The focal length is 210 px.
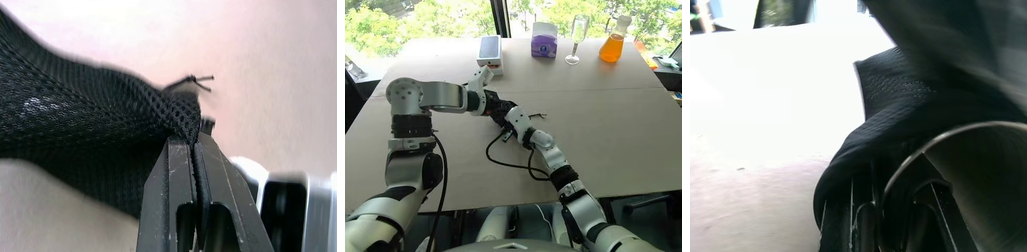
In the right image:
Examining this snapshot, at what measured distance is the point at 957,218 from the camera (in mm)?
56

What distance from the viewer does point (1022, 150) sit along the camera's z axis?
7.9cm

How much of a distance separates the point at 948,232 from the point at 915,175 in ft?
0.06

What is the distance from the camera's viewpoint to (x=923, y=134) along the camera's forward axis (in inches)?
2.54

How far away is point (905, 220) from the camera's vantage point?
0.06 metres

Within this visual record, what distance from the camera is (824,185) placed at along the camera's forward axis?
0.07m

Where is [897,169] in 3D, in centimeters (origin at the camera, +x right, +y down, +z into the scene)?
(1.3, 1.3, 6.4)

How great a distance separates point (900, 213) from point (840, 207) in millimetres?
19

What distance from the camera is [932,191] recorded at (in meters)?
0.06

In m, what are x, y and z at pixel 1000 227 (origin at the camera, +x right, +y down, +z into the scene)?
(0.064, 0.045, 0.090)

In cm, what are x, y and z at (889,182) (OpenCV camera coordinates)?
(1.1, 1.7, 6.4)

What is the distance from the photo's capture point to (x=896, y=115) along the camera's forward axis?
0.224ft

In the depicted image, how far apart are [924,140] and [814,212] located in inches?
1.63

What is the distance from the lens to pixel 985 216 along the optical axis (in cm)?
9.4

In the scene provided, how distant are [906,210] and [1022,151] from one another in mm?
55

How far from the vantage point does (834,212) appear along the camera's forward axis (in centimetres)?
5.8

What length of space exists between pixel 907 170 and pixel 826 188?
0.03 meters
